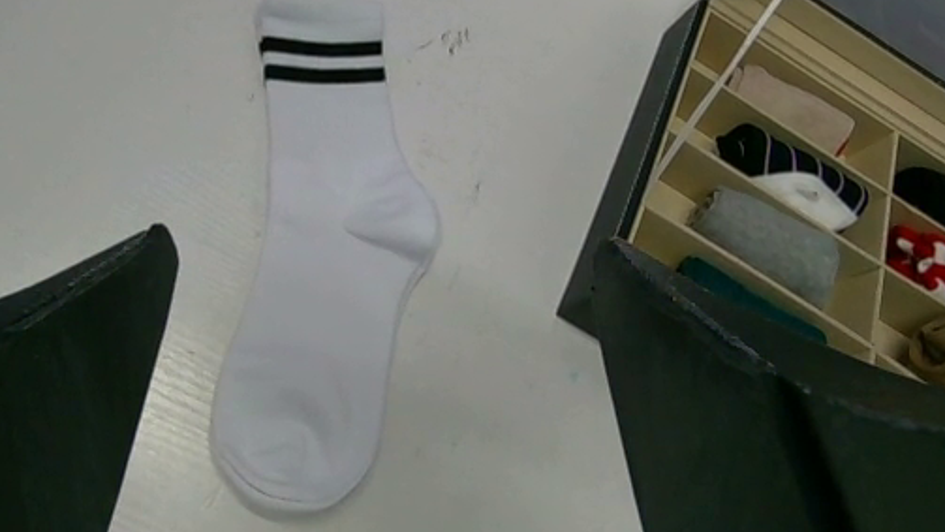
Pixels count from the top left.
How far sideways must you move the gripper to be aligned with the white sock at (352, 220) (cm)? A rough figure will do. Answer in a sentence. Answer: I'd say 3cm left.
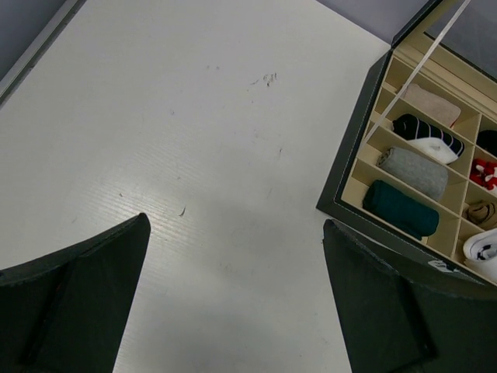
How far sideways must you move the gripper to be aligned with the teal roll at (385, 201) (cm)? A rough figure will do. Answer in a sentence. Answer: I'd say 17cm right.
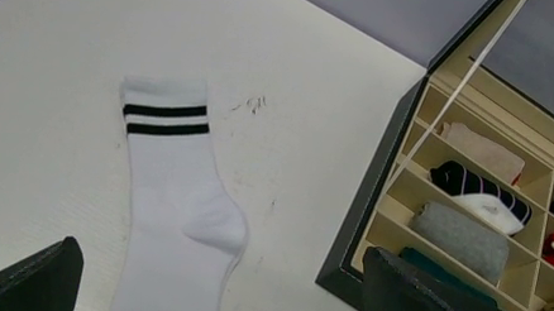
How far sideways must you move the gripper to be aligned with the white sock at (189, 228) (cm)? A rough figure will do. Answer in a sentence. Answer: I'd say 4cm left.
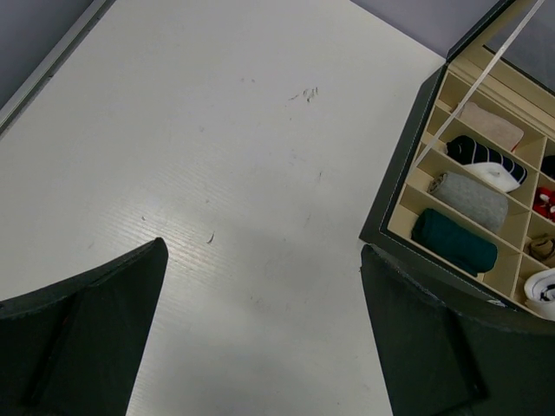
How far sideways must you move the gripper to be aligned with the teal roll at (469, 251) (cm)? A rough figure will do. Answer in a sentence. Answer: I'd say 22cm right.
